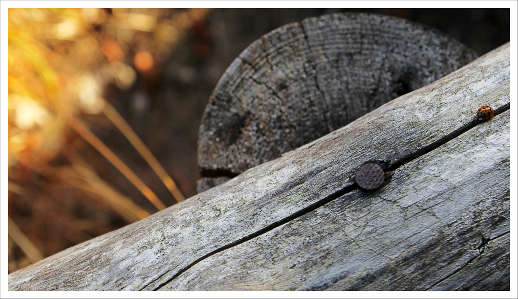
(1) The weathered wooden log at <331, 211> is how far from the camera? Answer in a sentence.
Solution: From where the picture was taken, the weathered wooden log at <331, 211> is about 0.126m away.
